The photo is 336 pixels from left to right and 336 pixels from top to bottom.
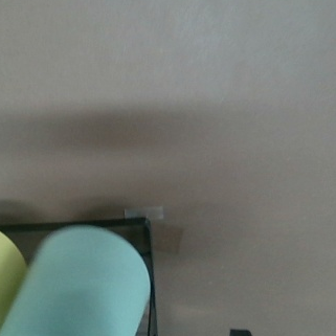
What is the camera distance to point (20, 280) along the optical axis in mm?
226

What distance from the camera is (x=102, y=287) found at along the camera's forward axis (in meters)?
0.194

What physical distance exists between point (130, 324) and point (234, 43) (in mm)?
201

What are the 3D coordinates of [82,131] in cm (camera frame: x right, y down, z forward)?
(-6.5, -2.7, 30.3)

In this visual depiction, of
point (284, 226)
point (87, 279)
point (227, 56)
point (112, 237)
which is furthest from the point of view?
point (284, 226)

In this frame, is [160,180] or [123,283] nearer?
[123,283]

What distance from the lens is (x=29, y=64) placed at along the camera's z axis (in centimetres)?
29.1

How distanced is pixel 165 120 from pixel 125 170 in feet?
0.156

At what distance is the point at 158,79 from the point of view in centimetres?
29.6

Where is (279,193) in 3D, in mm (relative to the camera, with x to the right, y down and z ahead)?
(86, 21, 318)

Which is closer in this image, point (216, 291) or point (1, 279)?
point (1, 279)

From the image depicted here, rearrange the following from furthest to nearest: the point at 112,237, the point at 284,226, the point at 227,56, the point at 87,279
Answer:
1. the point at 284,226
2. the point at 227,56
3. the point at 112,237
4. the point at 87,279

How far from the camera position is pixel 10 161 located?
307 mm

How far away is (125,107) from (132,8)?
0.068 m

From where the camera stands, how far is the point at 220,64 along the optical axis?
0.295m

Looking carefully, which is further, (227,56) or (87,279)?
(227,56)

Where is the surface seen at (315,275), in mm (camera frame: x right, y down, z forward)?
(120, 89, 334)

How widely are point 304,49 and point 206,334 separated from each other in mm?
240

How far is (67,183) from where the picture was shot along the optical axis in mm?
312

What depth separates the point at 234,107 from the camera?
0.302 meters

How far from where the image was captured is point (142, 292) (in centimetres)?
22.2

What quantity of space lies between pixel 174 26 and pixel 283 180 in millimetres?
139

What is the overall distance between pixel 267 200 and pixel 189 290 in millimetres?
98
